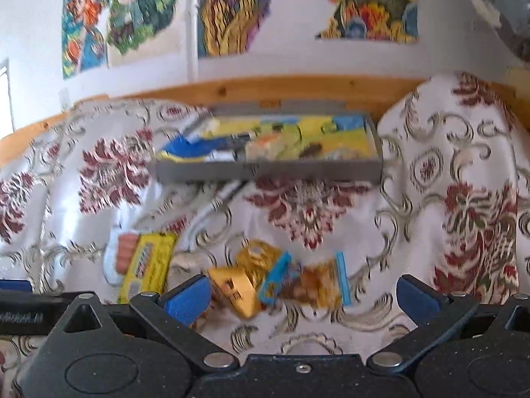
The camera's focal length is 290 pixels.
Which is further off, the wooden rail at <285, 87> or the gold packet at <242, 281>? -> wooden rail
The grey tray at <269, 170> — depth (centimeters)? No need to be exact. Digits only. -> 40
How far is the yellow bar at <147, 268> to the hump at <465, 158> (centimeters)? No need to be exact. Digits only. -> 41
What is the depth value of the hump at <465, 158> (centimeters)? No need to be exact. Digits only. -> 31
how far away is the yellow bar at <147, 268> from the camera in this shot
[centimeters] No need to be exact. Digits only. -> 31
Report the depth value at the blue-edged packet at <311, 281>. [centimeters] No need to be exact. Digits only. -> 30
